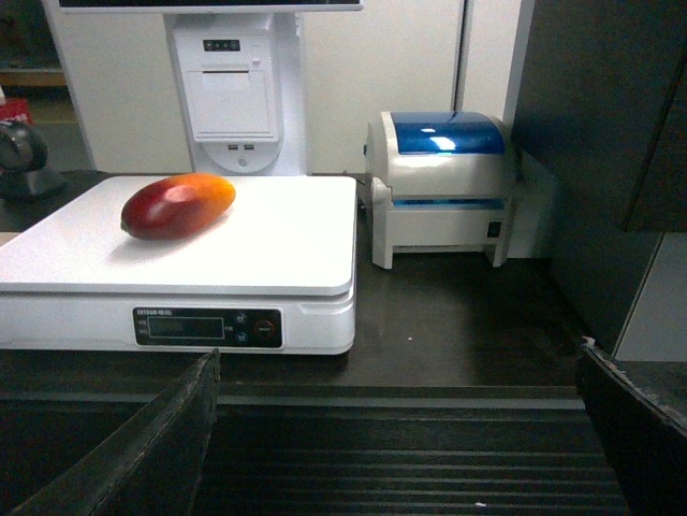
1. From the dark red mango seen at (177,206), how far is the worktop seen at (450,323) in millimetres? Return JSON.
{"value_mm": 298}
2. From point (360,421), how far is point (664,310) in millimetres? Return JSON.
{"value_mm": 281}
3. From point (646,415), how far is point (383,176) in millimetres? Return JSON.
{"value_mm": 449}
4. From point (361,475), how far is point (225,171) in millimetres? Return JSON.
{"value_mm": 481}
